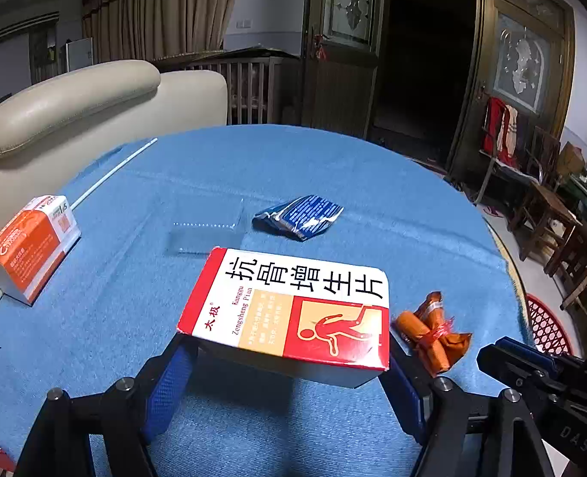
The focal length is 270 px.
**Which object, the red-and-white cardboard medicine box at (293, 314) or the blue woven cloth at (239, 447), has more distance to the camera? Reply in plain English.**
It's the blue woven cloth.

**How far back from the lens is the thin white stick at (114, 172) in centimeters? Reply in plain English.**
Looks like 44 cm.

**I'd like the distance from the camera to the spot at (185, 143). I need it in centimeters. Reply in plain English.**
I'd estimate 57 cm.

